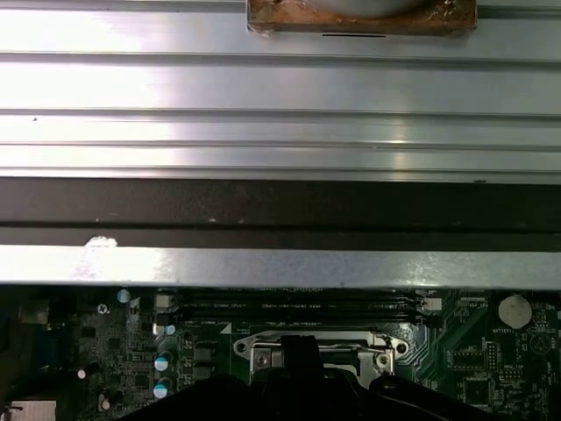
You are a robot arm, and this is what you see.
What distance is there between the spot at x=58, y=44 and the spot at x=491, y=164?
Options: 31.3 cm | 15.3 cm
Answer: 31.3 cm
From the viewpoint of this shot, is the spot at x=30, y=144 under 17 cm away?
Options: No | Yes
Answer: No
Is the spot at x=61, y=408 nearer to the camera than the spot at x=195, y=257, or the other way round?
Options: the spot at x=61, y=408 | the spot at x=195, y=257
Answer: the spot at x=195, y=257
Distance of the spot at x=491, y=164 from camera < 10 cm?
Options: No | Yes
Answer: No
